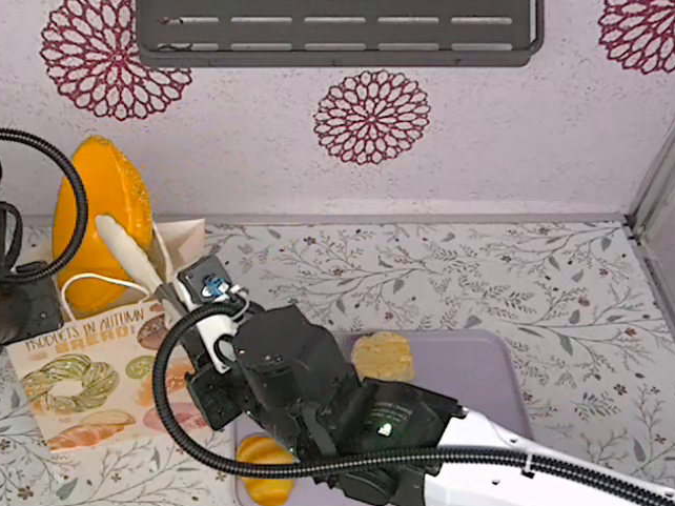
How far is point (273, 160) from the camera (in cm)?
120.8
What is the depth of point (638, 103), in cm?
112.5
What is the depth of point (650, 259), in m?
1.258
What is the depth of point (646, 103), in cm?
112.6
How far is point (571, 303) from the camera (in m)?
1.142
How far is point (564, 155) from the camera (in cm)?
119.8
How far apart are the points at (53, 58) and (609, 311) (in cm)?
86.2
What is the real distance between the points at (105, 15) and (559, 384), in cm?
77.5
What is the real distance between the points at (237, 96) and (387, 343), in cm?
41.1
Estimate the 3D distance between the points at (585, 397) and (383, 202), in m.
0.432
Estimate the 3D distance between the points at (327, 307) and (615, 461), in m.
0.422
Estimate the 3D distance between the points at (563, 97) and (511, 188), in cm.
17.9
